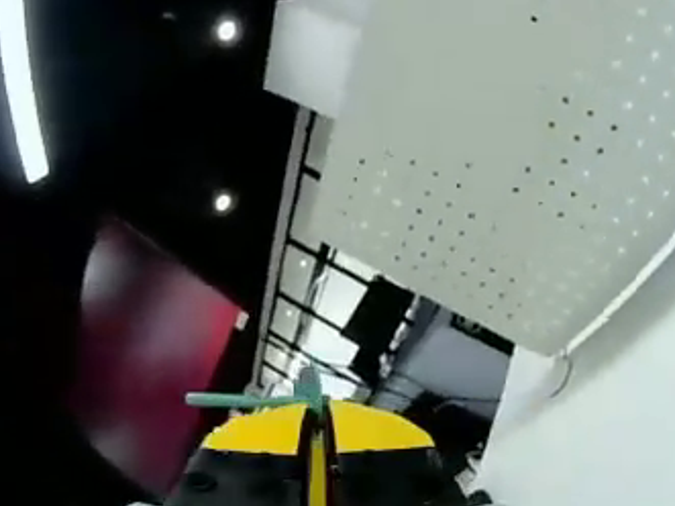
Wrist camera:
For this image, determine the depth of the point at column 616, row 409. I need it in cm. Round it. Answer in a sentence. In this image, the depth of the point at column 616, row 409 is roughly 32 cm.
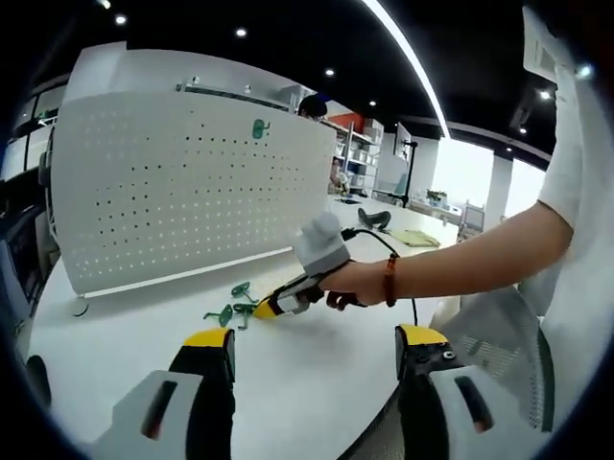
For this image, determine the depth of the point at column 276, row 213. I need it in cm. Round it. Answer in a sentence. In this image, the depth of the point at column 276, row 213 is roughly 51 cm.
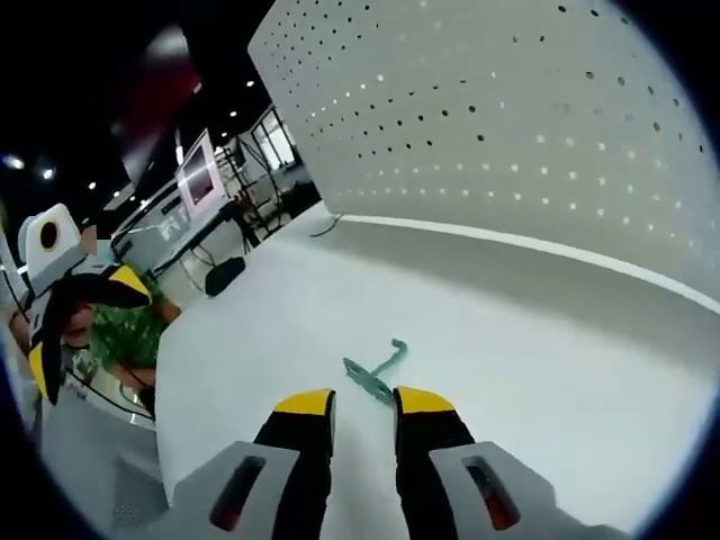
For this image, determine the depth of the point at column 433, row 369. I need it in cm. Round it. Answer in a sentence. In this image, the depth of the point at column 433, row 369 is roughly 14 cm.
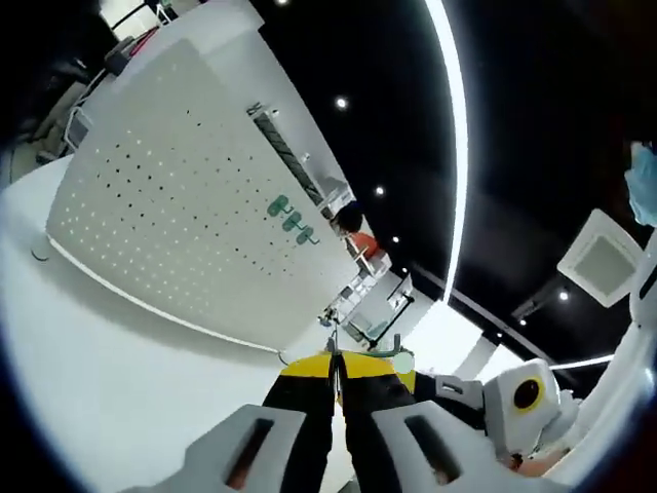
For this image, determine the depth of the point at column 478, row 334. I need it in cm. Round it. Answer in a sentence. In this image, the depth of the point at column 478, row 334 is roughly 464 cm.
